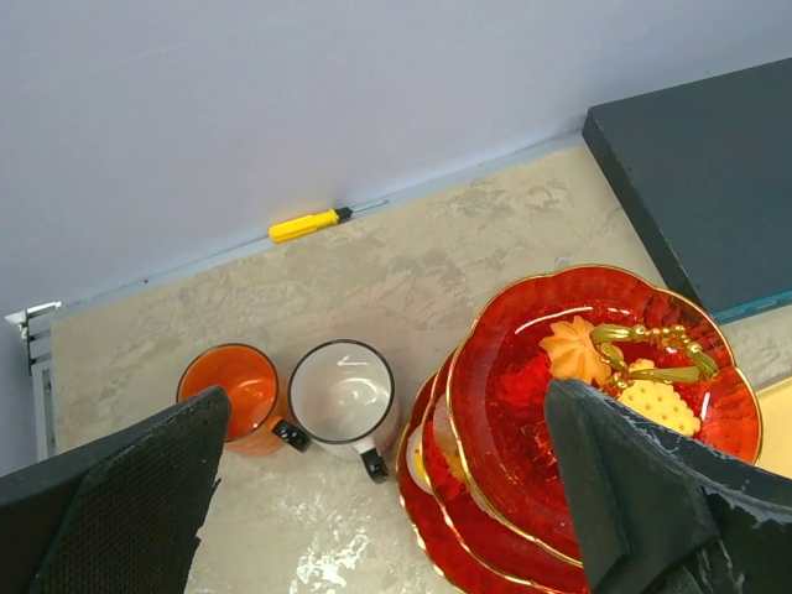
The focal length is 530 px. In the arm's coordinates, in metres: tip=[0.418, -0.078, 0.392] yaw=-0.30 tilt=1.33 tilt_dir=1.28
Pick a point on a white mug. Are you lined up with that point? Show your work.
White mug: pixel (344, 405)
Where the gripper would land if lowered vertically: (433, 527)
Offset right in the image ≈ -0.088 m
Offset up in the image ≈ 0.115 m
Image right, in the arm's axes = (cos(yaw), sin(yaw)) = (cos(-0.30), sin(-0.30)) = (0.955, -0.296)
Image up, in the arm's axes = (-sin(yaw), cos(yaw)) = (0.296, 0.955)
Move = offset right × image right + offset up × image up = -0.088 × (0.955, -0.296) + 0.115 × (0.296, 0.955) = (-0.050, 0.136) m
Goal = tip + move = (0.418, -0.078) + (-0.050, 0.136) = (0.368, 0.058) m
Length of the move = √((-0.050)² + 0.136²) = 0.145 m
Lined up (within 0.02 m)? 0.145 ≥ 0.02, so no
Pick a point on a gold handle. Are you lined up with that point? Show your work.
Gold handle: pixel (661, 337)
Where the gripper would land if lowered vertically: (433, 527)
Offset right in the image ≈ 0.133 m
Offset up in the image ≈ 0.075 m
Image right, in the arm's axes = (cos(yaw), sin(yaw)) = (cos(-0.30), sin(-0.30)) = (0.955, -0.296)
Image up, in the arm's axes = (-sin(yaw), cos(yaw)) = (0.296, 0.955)
Move = offset right × image right + offset up × image up = 0.133 × (0.955, -0.296) + 0.075 × (0.296, 0.955) = (0.149, 0.032) m
Goal = tip + move = (0.418, -0.078) + (0.149, 0.032) = (0.567, -0.046) m
Length of the move = √(0.149² + 0.032²) = 0.152 m
Lined up (within 0.02 m)? 0.152 ≥ 0.02, so no
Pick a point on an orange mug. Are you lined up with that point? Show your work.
Orange mug: pixel (232, 365)
Where the gripper would land if lowered vertically: (433, 527)
Offset right in the image ≈ -0.181 m
Offset up in the image ≈ 0.131 m
Image right, in the arm's axes = (cos(yaw), sin(yaw)) = (cos(-0.30), sin(-0.30)) = (0.955, -0.296)
Image up, in the arm's axes = (-sin(yaw), cos(yaw)) = (0.296, 0.955)
Move = offset right × image right + offset up × image up = -0.181 × (0.955, -0.296) + 0.131 × (0.296, 0.955) = (-0.134, 0.179) m
Goal = tip + move = (0.418, -0.078) + (-0.134, 0.179) = (0.284, 0.101) m
Length of the move = √((-0.134)² + 0.179²) = 0.224 m
Lined up (within 0.02 m)? 0.224 ≥ 0.02, so no
